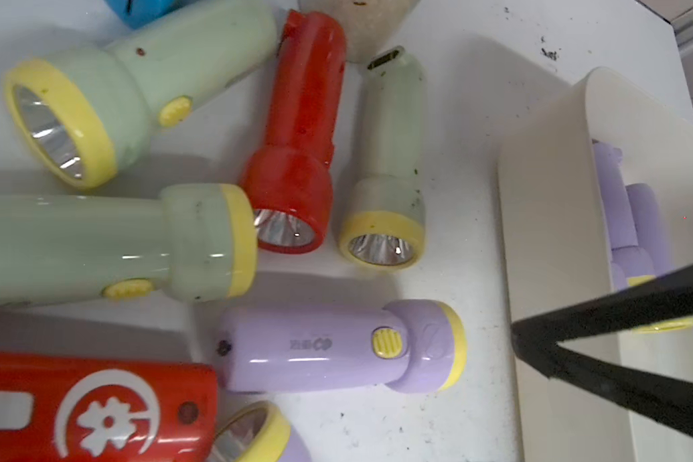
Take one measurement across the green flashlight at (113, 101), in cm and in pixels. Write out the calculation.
Physical size: about 12.2 cm
Endpoints: (25, 139), (278, 32)
Size in the image = sqrt((278 - 25)^2 + (139 - 32)^2) = 275 px
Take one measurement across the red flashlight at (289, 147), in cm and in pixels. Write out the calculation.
Physical size: about 11.8 cm
Endpoints: (280, 251), (302, 14)
Size in the image = sqrt((302 - 280)^2 + (251 - 14)^2) = 238 px
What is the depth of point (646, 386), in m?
0.155
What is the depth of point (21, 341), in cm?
16.9
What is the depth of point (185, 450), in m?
0.165
